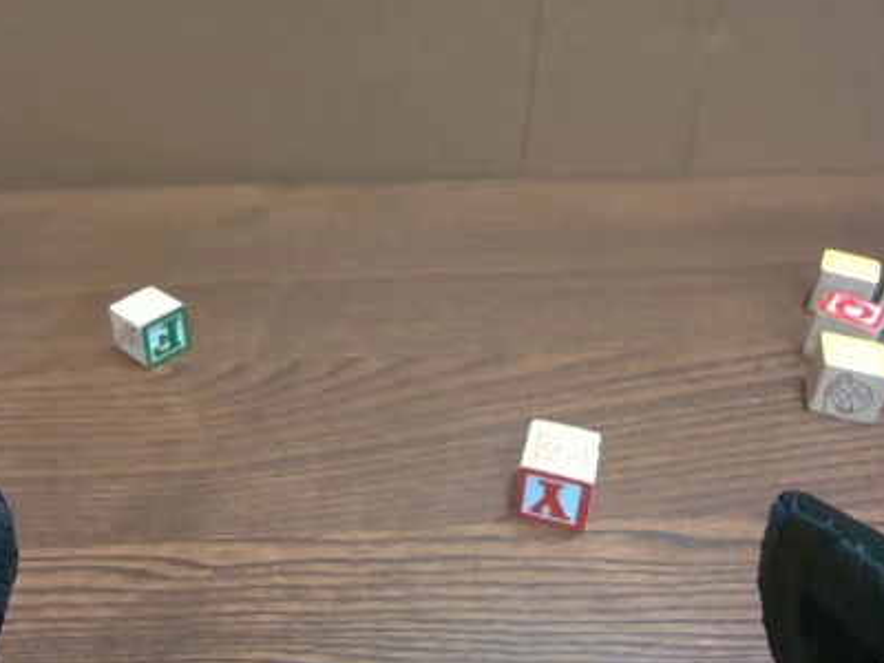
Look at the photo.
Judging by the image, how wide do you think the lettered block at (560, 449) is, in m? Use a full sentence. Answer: The lettered block at (560, 449) measures 0.029 m across.
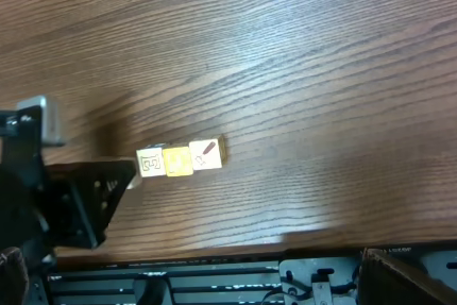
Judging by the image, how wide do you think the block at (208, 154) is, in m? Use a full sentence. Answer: The block at (208, 154) measures 0.034 m across.
